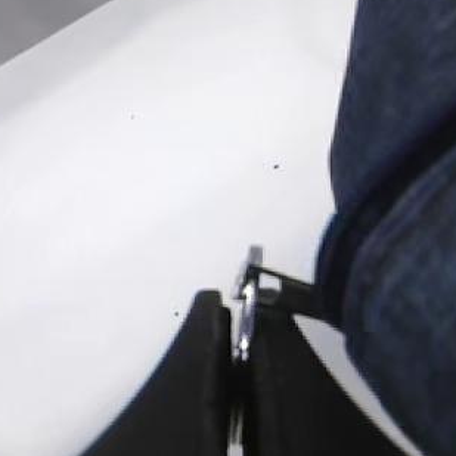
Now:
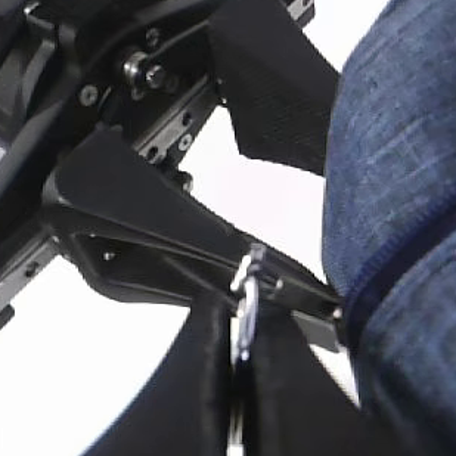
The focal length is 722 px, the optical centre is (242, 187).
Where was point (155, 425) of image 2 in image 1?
on the gripper
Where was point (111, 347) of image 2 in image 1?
[91, 214]
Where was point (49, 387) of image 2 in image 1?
[23, 249]
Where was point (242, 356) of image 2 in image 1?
moved
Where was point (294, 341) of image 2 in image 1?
on the gripper
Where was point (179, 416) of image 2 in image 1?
on the gripper
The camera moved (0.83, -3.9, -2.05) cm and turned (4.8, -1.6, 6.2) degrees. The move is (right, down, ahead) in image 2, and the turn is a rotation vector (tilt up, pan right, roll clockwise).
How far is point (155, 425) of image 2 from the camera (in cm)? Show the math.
Match in image 1: it moves with the camera, so can't triangulate
Estimated depth ≈ 7.9 cm
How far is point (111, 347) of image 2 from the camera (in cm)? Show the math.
Match in image 1: (91, 214)
Lens distortion: small
Without the rotation = (91, 214) rotated by (-4.8, 1.6, -6.2) degrees = (118, 290)
Shift in y = 290 - 347 = -57 px
Pixels from centre = 290 - 187 = 103 px
Depth = (focal length · move down - pixels from centre · move ahead) / shift = (722 · (-3.9) - 103 · (-2.05)) / (-57) = (-2815.8 - (-211.15)) / (-57) = -2604.65 / (-57) = 45.7 cm
